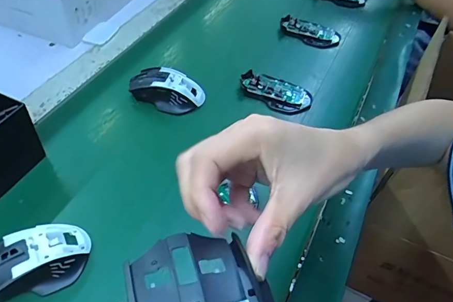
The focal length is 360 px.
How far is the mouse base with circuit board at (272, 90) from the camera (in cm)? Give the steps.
Edge pixels: (240, 79), (310, 106)
Physical size ~ 12.1 cm
Size in pixels = sqrt((310 - 240)**2 + (106 - 79)**2) = 75 px
Depth = focal length * physical size / size in pixels = 360 * 12.1 / 75 = 58.1 cm
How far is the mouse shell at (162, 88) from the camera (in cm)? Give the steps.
Edge pixels: (135, 75), (201, 106)
Physical size ~ 11.1 cm
Size in pixels = sqrt((201 - 135)**2 + (106 - 75)**2) = 73 px
Depth = focal length * physical size / size in pixels = 360 * 11.1 / 73 = 54.7 cm
